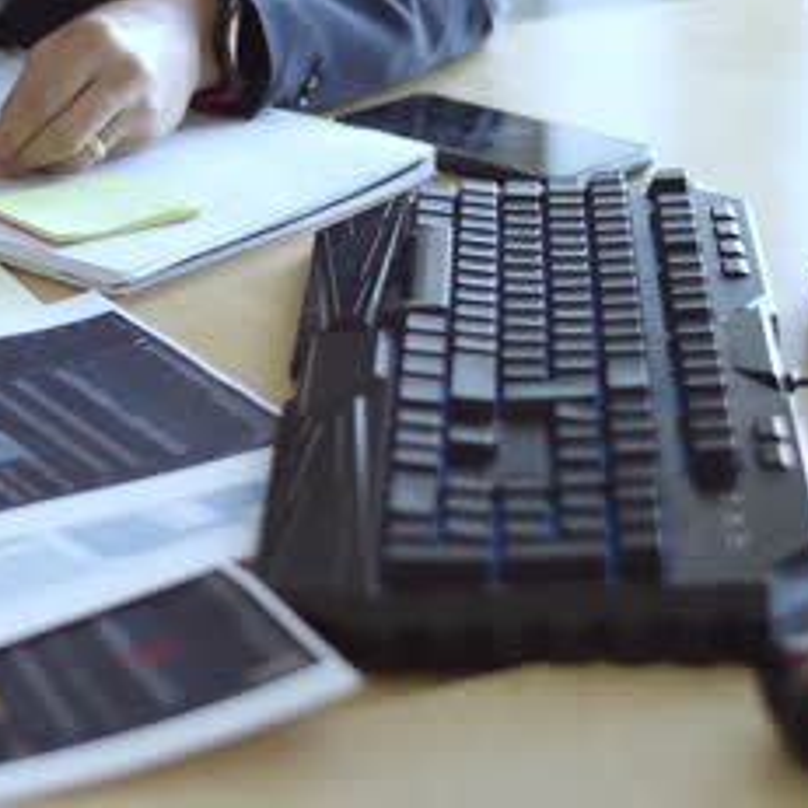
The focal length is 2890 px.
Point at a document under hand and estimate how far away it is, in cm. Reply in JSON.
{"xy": [183, 169], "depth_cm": 126.3}
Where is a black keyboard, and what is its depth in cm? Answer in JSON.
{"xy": [547, 431], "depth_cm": 96.9}
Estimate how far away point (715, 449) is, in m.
0.944
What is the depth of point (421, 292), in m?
1.064
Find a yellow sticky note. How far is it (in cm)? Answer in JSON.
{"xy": [85, 208], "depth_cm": 122.0}
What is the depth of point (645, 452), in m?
0.949
